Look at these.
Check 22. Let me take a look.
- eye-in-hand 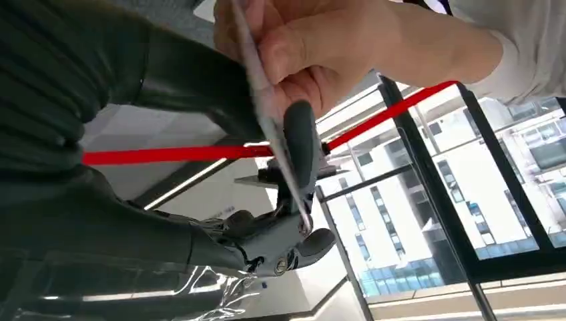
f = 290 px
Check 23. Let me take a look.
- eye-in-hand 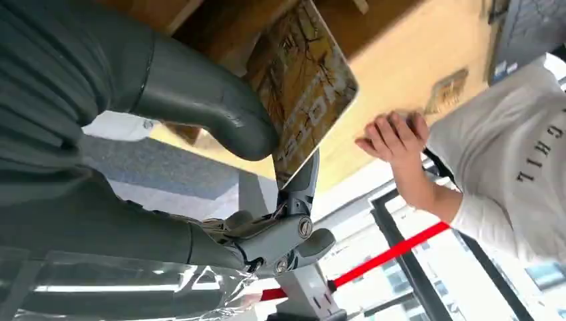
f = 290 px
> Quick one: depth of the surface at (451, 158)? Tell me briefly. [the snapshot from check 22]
Roughly 3.08 m.
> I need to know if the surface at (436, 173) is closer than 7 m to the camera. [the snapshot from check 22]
yes
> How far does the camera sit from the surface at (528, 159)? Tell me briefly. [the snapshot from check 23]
0.68 m, roughly.
